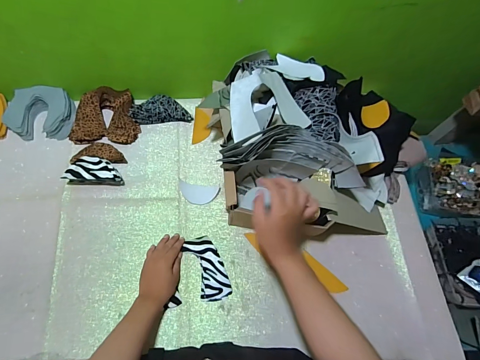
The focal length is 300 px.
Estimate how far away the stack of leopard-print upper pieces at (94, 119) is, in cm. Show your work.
Opposite edges: (70, 131), (140, 131)
Real span ≈ 17.4 cm
Span in pixels = 140 - 70 = 70 px
Distance = focal length * real span / span in pixels = 300 * 17.4 / 70 = 74.6 cm
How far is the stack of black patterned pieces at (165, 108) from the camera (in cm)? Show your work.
Opposite edges: (130, 116), (189, 112)
Real span ≈ 15.1 cm
Span in pixels = sqrt((189 - 130)^2 + (116 - 112)^2) = 59 px
Distance = focal length * real span / span in pixels = 300 * 15.1 / 59 = 76.8 cm
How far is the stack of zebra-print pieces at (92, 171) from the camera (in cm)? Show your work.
Opposite edges: (61, 176), (122, 178)
Real span ≈ 13.9 cm
Span in pixels = sqrt((122 - 61)^2 + (178 - 176)^2) = 61 px
Distance = focal length * real span / span in pixels = 300 * 13.9 / 61 = 68.4 cm
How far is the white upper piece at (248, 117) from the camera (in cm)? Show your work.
Opposite edges: (232, 137), (310, 121)
Real span ≈ 15.1 cm
Span in pixels = sqrt((310 - 232)^2 + (137 - 121)^2) = 80 px
Distance = focal length * real span / span in pixels = 300 * 15.1 / 80 = 56.6 cm
